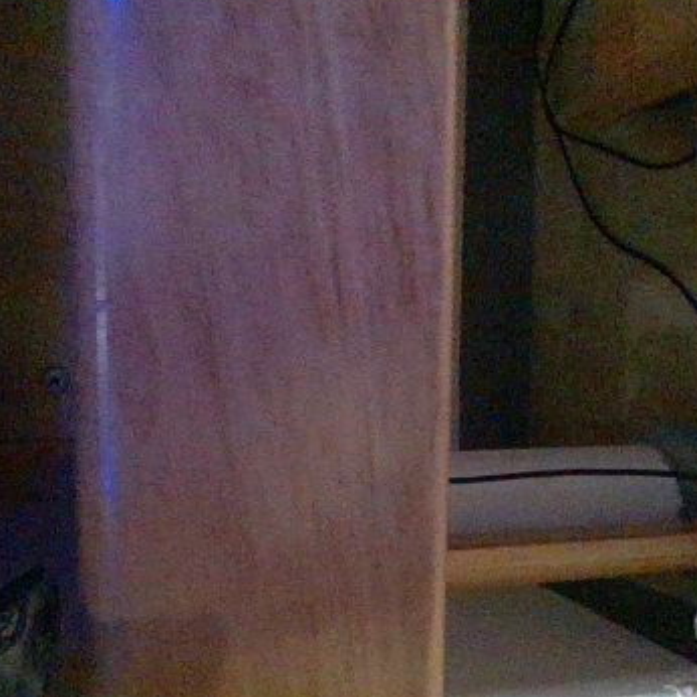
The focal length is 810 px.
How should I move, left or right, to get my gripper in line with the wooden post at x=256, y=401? left
